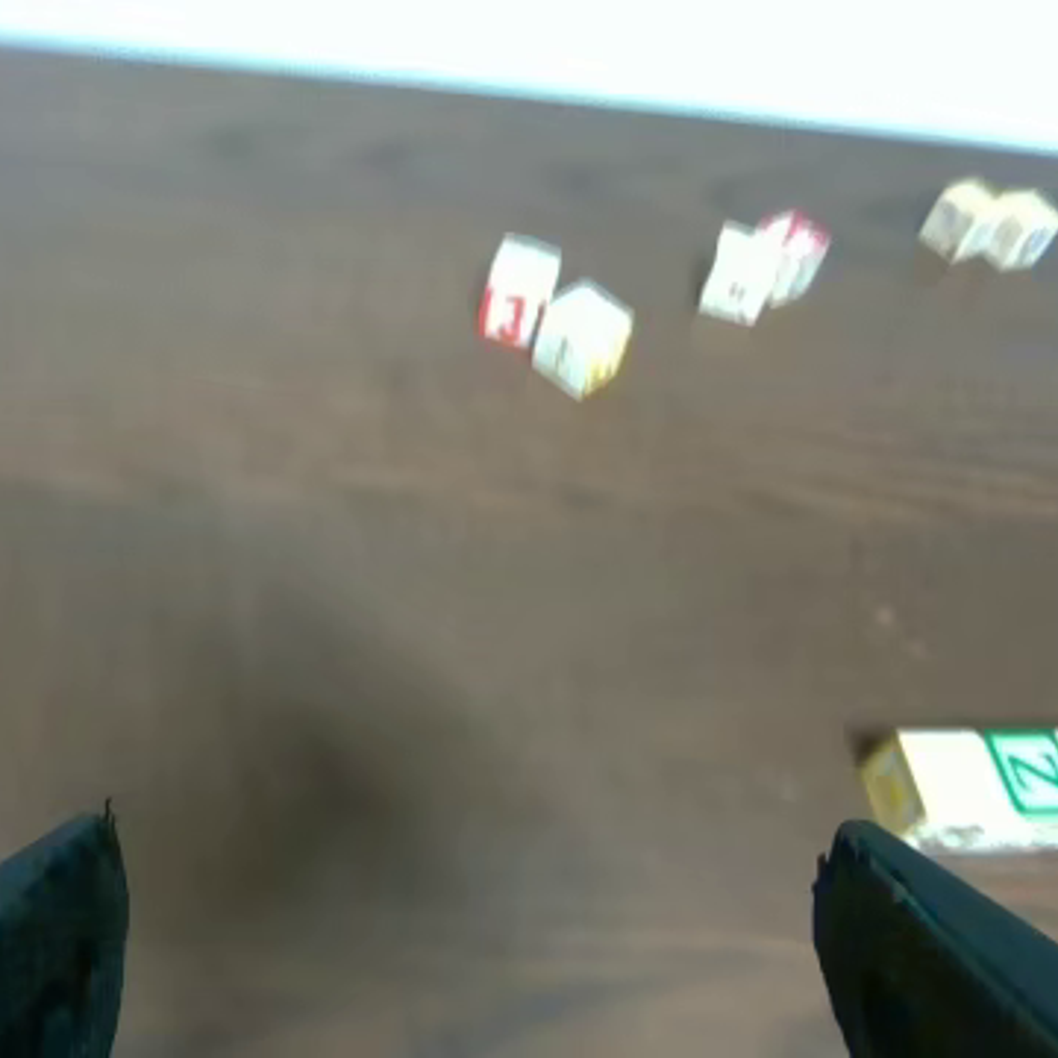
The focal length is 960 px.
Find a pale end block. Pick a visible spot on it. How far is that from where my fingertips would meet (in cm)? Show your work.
Where the fingertips would meet: at (463, 869), depth ≈ 9.5 cm
Pale end block: at (959, 224), depth ≈ 55.3 cm
Ahead = object depth − fingertip depth = 55.3 − 9.5 = 45.8 cm
Right of the fingertips ≈ 28.5 cm
Down from the fingertips ≈ -21.3 cm
Distance = √(ahead² + right² + down²) = √(45.8² + 28.5² + (-21.3)²) = 58.0 cm
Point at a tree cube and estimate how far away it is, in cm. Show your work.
Position in the image: (580, 342)
Edge pixels: (552, 377), (612, 297)
Apparent span = √((612 − 552)² + (377 − 297)²) = 100 px
Physical span ≈ 4.4 cm
Distance = focal length × physical span / apparent span = 960 × 4.4 / 100 = 42.2 cm
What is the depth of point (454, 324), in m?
0.456
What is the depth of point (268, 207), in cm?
49.1
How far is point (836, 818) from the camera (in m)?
0.326
